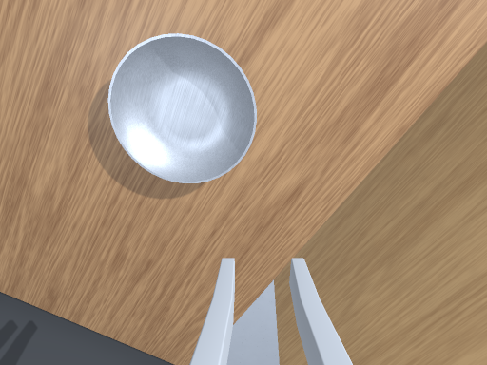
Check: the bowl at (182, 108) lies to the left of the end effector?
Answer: Yes.
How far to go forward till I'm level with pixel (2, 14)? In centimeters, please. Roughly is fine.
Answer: That'd be 30cm.
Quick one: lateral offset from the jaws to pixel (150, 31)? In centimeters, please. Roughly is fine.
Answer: Just about 12cm left.
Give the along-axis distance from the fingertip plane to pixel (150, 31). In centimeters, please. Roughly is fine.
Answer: Close to 29cm.
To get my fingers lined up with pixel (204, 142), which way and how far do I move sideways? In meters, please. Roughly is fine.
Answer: For pixel (204, 142): 0.07m left.
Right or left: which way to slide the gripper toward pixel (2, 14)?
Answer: Left, that's it.
